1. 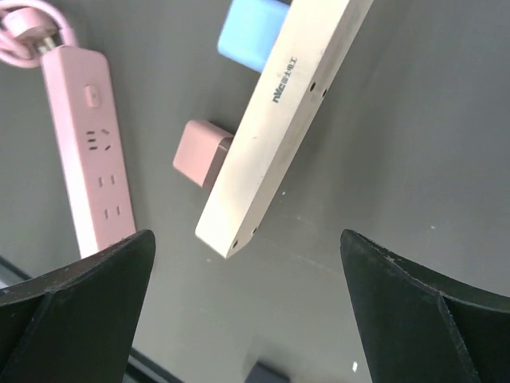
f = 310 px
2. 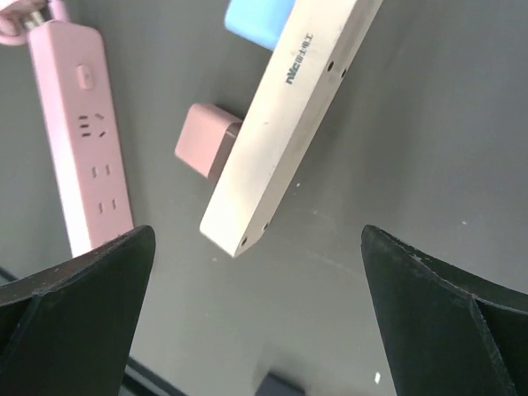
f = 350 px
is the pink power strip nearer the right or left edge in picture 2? left
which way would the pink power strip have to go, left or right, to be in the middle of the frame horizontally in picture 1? right
